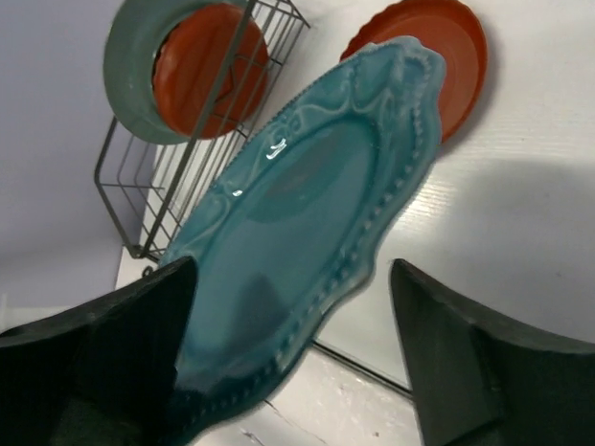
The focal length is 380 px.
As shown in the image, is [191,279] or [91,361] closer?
[91,361]

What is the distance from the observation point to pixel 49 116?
2.172 ft

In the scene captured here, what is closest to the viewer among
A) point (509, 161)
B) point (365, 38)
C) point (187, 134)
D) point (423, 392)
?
point (423, 392)

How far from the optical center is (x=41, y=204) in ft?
2.23

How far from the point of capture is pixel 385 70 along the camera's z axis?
0.506 ft

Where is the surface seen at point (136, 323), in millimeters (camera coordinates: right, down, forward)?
(-42, 27, 100)

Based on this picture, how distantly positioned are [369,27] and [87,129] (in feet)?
1.84

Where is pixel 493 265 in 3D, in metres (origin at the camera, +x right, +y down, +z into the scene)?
(0.167, 0.036, 0.315)

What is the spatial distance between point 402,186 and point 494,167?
0.26 meters

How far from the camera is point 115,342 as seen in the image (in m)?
0.09

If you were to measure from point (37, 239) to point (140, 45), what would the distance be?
0.48 meters

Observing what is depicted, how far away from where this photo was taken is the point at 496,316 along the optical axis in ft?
0.29

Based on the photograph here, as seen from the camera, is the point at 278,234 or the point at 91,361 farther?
the point at 278,234

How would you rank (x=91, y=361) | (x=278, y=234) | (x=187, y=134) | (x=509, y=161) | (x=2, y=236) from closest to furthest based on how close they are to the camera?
(x=91, y=361) < (x=278, y=234) < (x=509, y=161) < (x=187, y=134) < (x=2, y=236)

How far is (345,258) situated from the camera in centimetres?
10.3

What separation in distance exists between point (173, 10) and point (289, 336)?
40.5 cm

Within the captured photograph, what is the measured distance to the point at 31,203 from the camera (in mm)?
668

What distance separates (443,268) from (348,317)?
120 millimetres

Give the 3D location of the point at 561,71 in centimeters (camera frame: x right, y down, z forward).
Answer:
(21.3, -12.2, 29.3)

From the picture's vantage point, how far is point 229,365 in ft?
0.40

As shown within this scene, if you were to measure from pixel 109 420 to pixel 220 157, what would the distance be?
1.745ft

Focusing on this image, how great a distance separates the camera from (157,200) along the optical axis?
73.8 cm

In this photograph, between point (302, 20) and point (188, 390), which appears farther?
point (302, 20)
